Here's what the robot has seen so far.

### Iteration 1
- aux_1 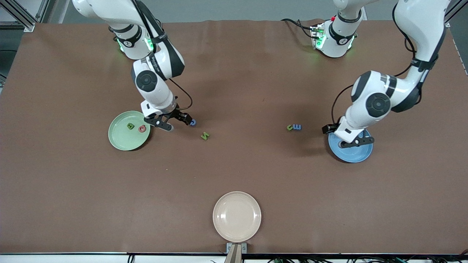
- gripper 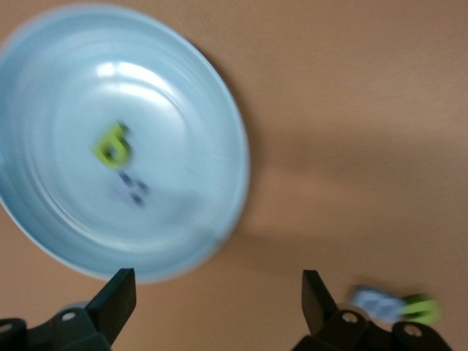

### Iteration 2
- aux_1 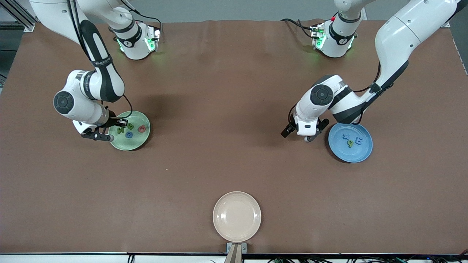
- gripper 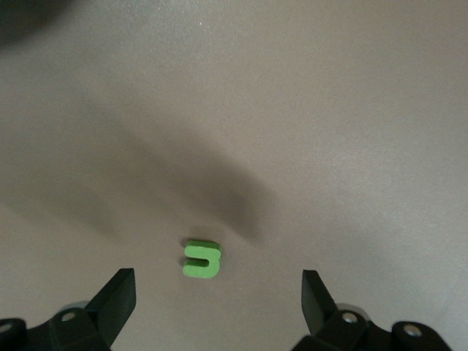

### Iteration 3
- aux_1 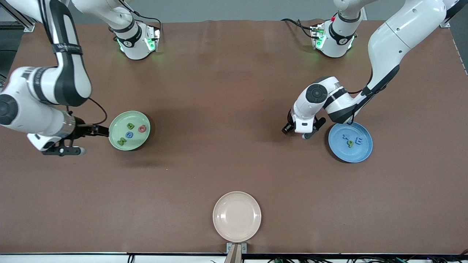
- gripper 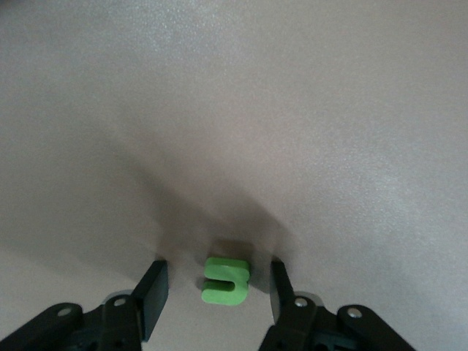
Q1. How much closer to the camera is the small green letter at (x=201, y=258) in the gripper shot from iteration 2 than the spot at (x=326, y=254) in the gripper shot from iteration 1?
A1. 41 millimeters

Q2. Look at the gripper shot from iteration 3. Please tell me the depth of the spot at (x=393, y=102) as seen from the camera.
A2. 132 millimeters

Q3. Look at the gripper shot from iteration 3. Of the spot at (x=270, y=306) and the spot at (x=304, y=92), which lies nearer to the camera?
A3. The spot at (x=304, y=92)

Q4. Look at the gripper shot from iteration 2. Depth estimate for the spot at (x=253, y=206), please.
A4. 184 millimeters

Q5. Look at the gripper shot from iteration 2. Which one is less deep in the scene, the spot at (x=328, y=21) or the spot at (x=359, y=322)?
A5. The spot at (x=359, y=322)

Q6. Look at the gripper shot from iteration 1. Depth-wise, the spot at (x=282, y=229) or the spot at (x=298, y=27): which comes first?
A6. The spot at (x=298, y=27)

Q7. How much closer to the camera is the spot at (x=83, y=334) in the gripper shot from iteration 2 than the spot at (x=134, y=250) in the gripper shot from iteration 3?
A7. 58 millimeters

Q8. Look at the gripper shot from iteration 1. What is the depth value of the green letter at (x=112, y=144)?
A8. 211 millimeters

